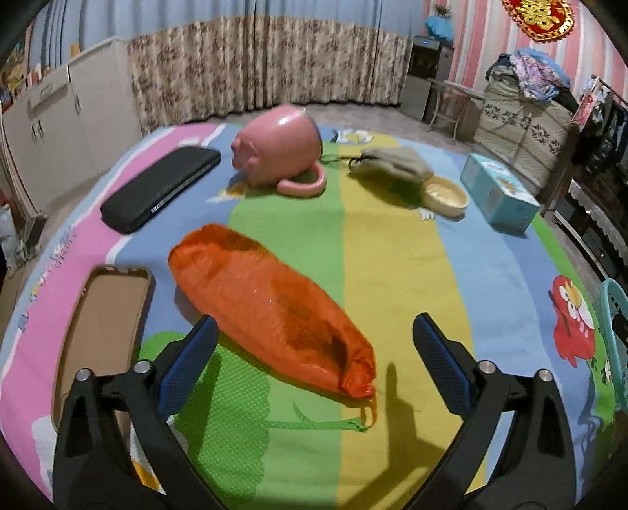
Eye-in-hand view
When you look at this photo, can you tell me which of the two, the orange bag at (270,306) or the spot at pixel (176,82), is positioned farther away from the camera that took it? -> The spot at pixel (176,82).
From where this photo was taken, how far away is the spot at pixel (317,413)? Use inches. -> 4.2 inches.
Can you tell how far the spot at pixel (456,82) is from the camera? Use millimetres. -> 1867 millimetres.
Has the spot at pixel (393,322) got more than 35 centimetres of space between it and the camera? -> Nope.
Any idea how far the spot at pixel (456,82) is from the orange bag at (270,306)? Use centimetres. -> 303.1 centimetres.
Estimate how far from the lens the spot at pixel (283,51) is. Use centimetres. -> 164.4 centimetres.
